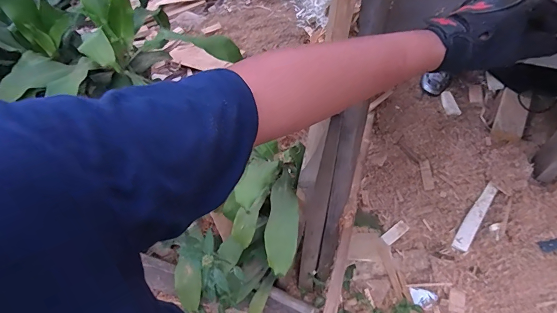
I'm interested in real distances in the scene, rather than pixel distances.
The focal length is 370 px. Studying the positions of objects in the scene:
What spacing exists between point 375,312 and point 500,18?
3.469 feet

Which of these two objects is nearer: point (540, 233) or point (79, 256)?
point (79, 256)

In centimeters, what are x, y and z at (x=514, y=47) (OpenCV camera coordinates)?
(25.4, -11.8, 39.7)

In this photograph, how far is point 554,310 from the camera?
111.7cm

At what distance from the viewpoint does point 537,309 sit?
1.128 m

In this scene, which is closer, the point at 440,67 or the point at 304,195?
the point at 440,67

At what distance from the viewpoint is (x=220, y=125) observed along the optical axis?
0.318 metres

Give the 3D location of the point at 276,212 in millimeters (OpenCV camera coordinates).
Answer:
(-5, 129, 837)

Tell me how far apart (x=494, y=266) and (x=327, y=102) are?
109.1 centimetres

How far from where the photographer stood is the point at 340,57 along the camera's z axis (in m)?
0.389

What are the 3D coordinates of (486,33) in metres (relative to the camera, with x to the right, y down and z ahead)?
(0.222, -0.131, 0.391)

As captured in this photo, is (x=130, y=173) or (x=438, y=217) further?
(x=438, y=217)

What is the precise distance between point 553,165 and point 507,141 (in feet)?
0.488

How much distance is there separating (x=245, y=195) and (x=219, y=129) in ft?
1.551

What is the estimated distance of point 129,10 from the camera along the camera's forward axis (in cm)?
94.9

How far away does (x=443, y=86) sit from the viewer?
4.661 ft

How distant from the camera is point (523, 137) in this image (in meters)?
1.233

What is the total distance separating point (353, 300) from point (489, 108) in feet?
2.839

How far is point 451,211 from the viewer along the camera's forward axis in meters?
1.250

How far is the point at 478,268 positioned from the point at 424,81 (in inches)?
27.33

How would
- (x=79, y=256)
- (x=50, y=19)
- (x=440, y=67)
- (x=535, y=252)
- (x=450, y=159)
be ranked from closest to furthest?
(x=79, y=256) < (x=440, y=67) < (x=50, y=19) < (x=535, y=252) < (x=450, y=159)

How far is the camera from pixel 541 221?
1.153m

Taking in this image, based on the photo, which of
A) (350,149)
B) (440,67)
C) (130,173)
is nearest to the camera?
(130,173)
